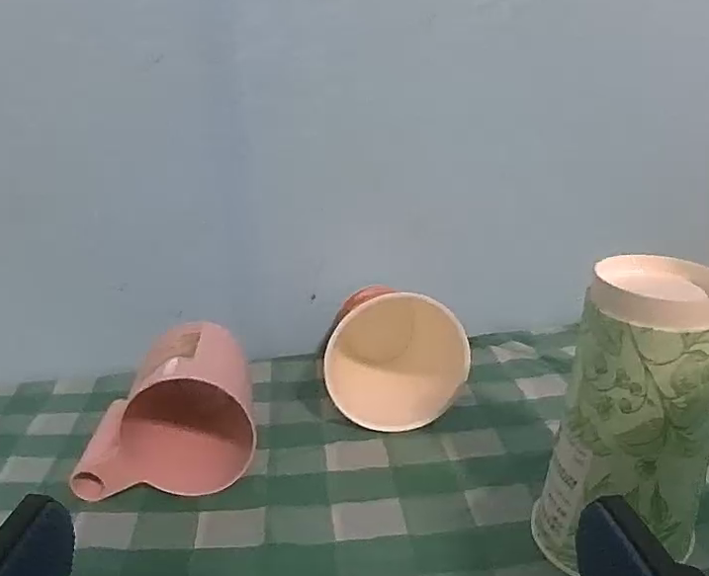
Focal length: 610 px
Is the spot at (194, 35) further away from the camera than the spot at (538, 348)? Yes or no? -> No
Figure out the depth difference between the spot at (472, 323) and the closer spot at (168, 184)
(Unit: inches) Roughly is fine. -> Around 3 in
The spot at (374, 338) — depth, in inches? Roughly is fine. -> Around 15 in
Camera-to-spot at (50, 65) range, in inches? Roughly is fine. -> Around 15 in
